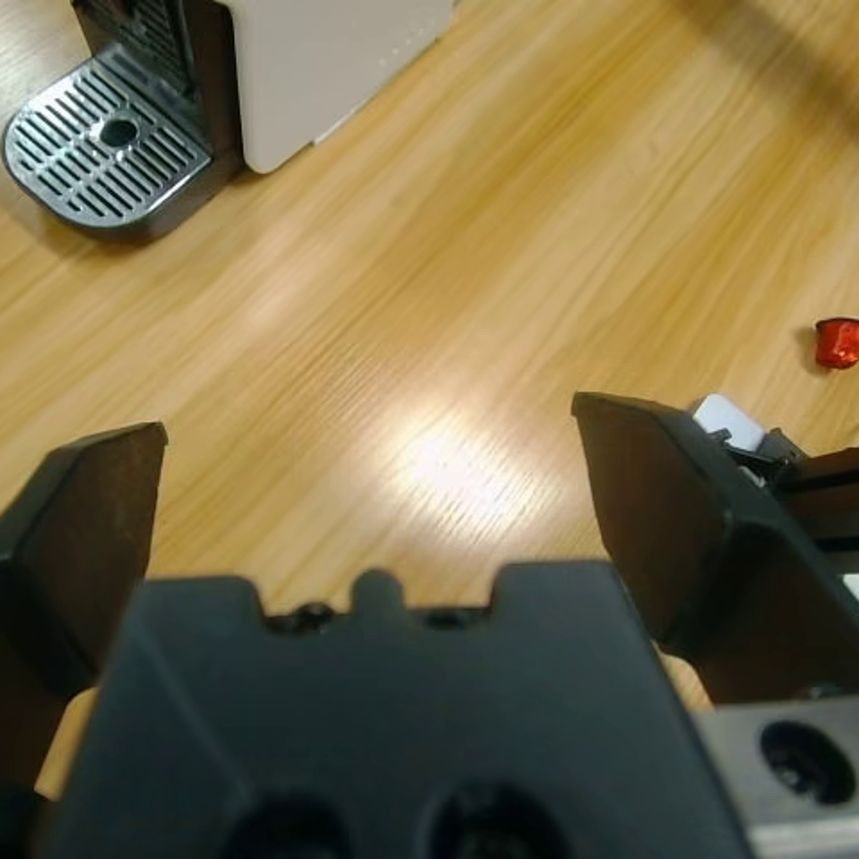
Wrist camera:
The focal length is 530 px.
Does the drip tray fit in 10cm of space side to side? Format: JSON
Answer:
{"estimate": true}
